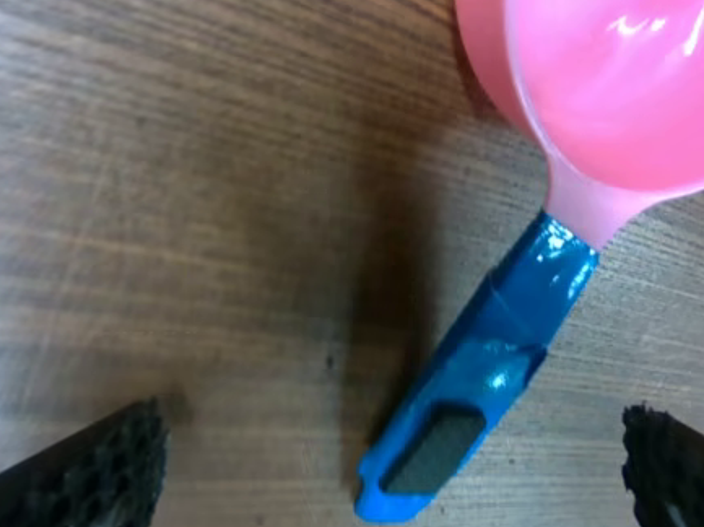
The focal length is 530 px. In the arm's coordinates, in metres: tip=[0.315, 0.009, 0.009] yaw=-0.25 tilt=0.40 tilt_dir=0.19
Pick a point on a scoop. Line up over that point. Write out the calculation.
Scoop: at (659, 60)
Spot straight below the gripper: (363, 372)
Gap right in the picture ≈ 0.062 m
Gap up in the picture ≈ 0.066 m
Picture right, in the arm's axes = (cos(yaw), sin(yaw)) = (cos(-0.25), sin(-0.25)) = (0.969, -0.247)
Picture up, in the arm's axes = (-sin(yaw), cos(yaw)) = (0.247, 0.969)
Move = gap right × picture right + gap up × picture up = 0.062 × (0.969, -0.247) + 0.066 × (0.247, 0.969) = (0.076, 0.049) m
Target = tip + move = (0.315, 0.009) + (0.076, 0.049) = (0.391, 0.058) m
Length of the move = √(0.076² + 0.049²) = 0.090 m
Lined up before moving (within 0.02 m)? 0.090 ≥ 0.02, so no
